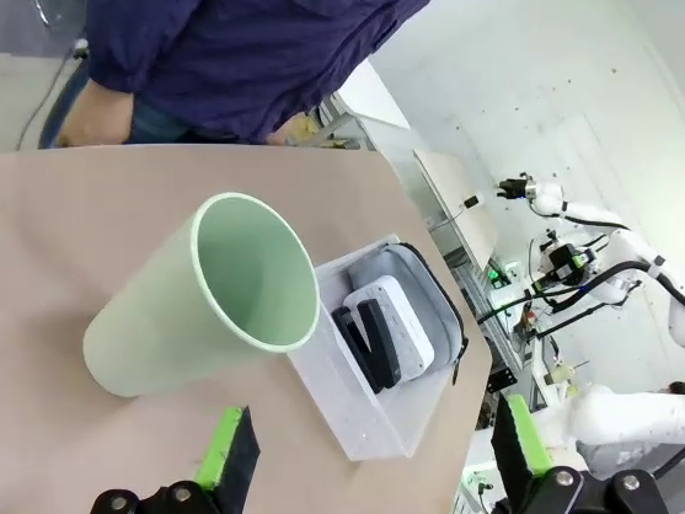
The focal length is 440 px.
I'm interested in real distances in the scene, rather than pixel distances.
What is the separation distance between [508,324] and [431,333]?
1368 millimetres

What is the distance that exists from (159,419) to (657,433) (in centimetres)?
90.2

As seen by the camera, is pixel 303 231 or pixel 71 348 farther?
pixel 303 231

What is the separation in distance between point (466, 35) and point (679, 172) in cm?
169.3

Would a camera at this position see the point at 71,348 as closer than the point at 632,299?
Yes

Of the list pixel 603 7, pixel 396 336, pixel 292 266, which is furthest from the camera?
pixel 603 7

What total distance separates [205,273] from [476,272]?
1746 millimetres

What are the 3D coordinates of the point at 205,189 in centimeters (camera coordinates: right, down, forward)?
(-15.0, -7.5, 46.9)

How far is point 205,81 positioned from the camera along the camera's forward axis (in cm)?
48.7

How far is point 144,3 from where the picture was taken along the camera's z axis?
36.0cm

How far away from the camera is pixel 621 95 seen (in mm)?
2390

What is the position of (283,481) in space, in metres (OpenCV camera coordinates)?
(-0.053, 0.198, 0.357)

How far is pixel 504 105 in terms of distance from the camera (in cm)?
266.2

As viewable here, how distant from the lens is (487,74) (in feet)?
8.722

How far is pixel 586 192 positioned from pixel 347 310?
8.585 ft

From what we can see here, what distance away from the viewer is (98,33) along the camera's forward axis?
0.375 m

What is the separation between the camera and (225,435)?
11.5 cm

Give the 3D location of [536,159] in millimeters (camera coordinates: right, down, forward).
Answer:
(1256, -653, 2661)

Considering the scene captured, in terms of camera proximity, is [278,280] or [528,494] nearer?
[528,494]

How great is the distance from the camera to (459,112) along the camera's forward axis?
108.99 inches

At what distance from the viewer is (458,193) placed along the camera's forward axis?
198.3 centimetres

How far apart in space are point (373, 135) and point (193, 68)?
1.298 metres

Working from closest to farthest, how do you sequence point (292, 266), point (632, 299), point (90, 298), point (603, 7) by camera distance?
point (292, 266) → point (90, 298) → point (603, 7) → point (632, 299)
